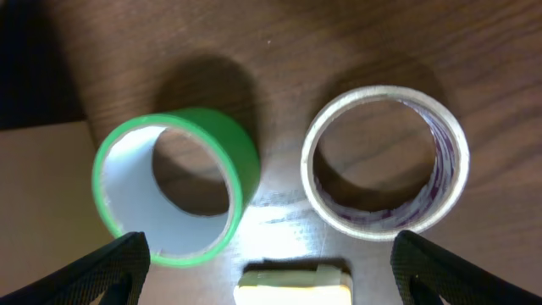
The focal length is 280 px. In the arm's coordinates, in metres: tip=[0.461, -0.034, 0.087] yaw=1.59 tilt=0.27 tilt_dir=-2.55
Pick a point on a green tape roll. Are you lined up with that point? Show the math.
Green tape roll: at (189, 237)
Going straight down, the gripper lands at: (290, 174)
Error right in the image ≈ -0.064 m
Error up in the image ≈ -0.039 m
Image right, in the arm's axes = (cos(yaw), sin(yaw)) = (cos(1.59), sin(1.59)) = (-0.019, 1.000)
Image up, in the arm's axes = (-sin(yaw), cos(yaw)) = (-1.000, -0.019)
Move = error right × image right + error up × image up = -0.064 × (-0.019, 1.000) + (-0.039) × (-1.000, -0.019) = (0.040, -0.063) m
Target = tip + move = (0.461, -0.034) + (0.040, -0.063) = (0.501, -0.097) m
Length of the move = √(0.040² + (-0.063)²) = 0.075 m
Lined up (within 0.02 m)? 0.075 ≥ 0.02, so no
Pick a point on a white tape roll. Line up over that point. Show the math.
White tape roll: at (377, 225)
Going straight down, the gripper lands at: (290, 174)
Error right in the image ≈ 0.057 m
Error up in the image ≈ -0.026 m
Image right, in the arm's axes = (cos(yaw), sin(yaw)) = (cos(1.59), sin(1.59)) = (-0.019, 1.000)
Image up, in the arm's axes = (-sin(yaw), cos(yaw)) = (-1.000, -0.019)
Move = error right × image right + error up × image up = 0.057 × (-0.019, 1.000) + (-0.026) × (-1.000, -0.019) = (0.025, 0.057) m
Target = tip + move = (0.461, -0.034) + (0.025, 0.057) = (0.486, 0.023) m
Length of the move = √(0.025² + 0.057²) = 0.062 m
Lined up before the move (within 0.02 m)? 0.062 ≥ 0.02, so no
